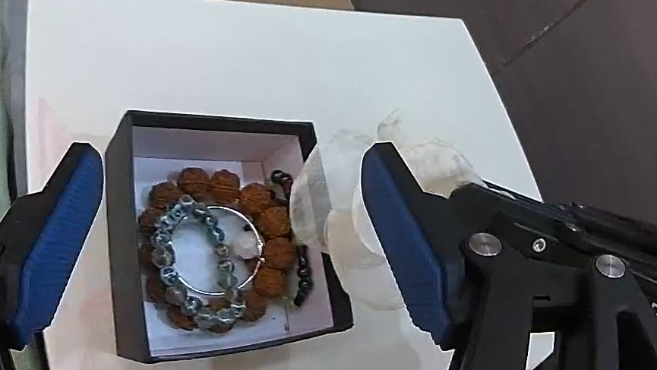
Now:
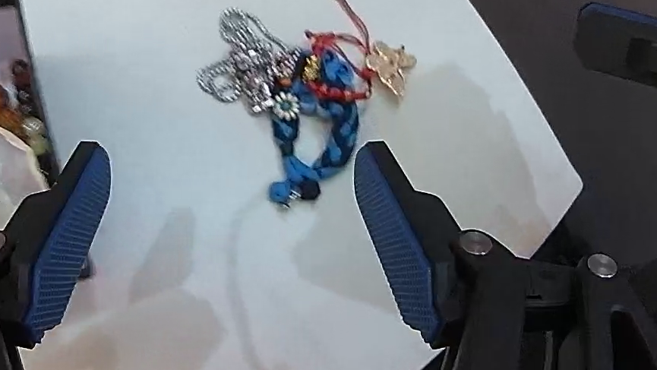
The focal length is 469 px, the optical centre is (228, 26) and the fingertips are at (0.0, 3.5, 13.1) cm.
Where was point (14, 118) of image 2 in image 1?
[276, 219]
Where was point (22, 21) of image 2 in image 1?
[305, 150]
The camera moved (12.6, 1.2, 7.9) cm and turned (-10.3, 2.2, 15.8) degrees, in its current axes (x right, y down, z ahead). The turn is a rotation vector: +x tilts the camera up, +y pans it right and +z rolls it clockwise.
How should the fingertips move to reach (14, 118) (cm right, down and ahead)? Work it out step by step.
Match in image 1: (276, 219)
Lens distortion: too large to triangulate
Estimated depth ≈ 17.3 cm
Right of the camera ≈ -8.7 cm
Down from the camera ≈ 3.7 cm
From the fingertips = (right, down, depth) - fingertips = (-8.7, 3.7, 17.3) - (0.0, 3.5, 13.1) = (-8.7, 0.2, 4.2) cm
Between the fingers? no
